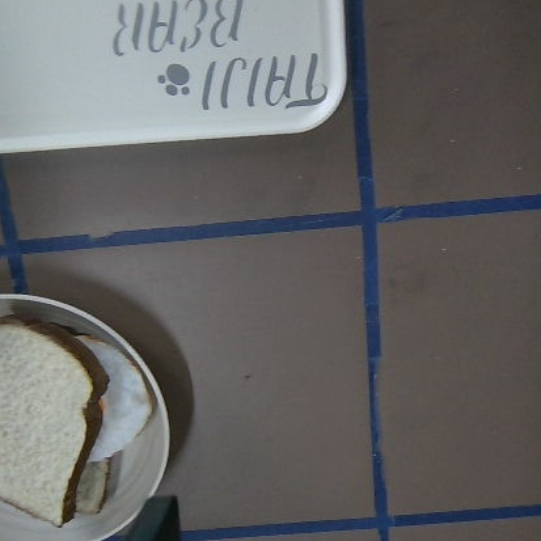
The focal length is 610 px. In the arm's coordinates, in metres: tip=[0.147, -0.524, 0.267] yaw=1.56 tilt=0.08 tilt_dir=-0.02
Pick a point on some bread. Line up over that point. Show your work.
Bread: at (20, 427)
Spot straight below the gripper: (333, 295)
Offset right in the image ≈ -0.212 m
Offset up in the image ≈ -0.078 m
Image right, in the arm's axes = (cos(yaw), sin(yaw)) = (cos(1.56), sin(1.56)) = (0.011, 1.000)
Image up, in the arm's axes = (-sin(yaw), cos(yaw)) = (-1.000, 0.011)
Move = offset right · image right + offset up · image up = -0.212 · (0.011, 1.000) + (-0.078) · (-1.000, 0.011) = (0.076, -0.213) m
Goal = tip + move = (0.147, -0.524) + (0.076, -0.213) = (0.223, -0.737) m
Distance to move = √(0.076² + (-0.213)²) = 0.226 m
Lined up before moving (within 0.02 m)? 0.226 ≥ 0.02, so no
